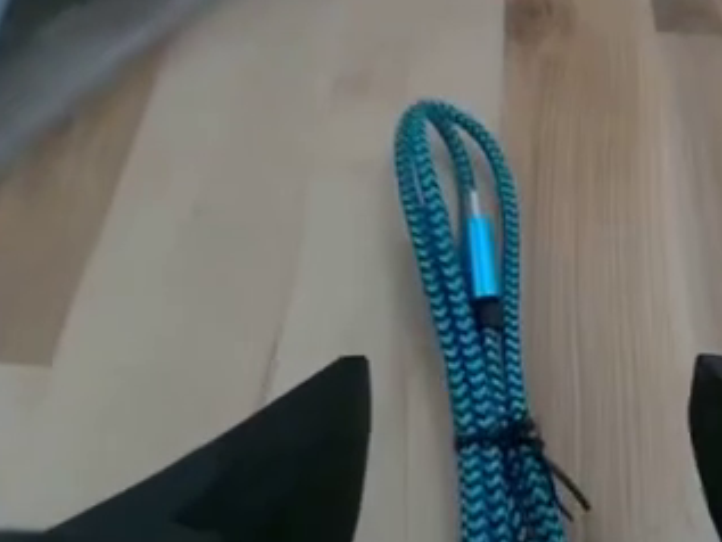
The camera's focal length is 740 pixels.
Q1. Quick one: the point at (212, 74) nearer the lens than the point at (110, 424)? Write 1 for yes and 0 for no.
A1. 0

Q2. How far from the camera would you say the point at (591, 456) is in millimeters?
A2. 145 mm or so.

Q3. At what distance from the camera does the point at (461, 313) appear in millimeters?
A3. Its depth is about 155 mm.

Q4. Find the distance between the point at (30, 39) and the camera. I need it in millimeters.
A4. Its depth is about 217 mm.

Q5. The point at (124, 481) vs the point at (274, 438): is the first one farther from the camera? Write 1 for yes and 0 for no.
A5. 1

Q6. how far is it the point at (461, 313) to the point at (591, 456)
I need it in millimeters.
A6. roughly 40 mm

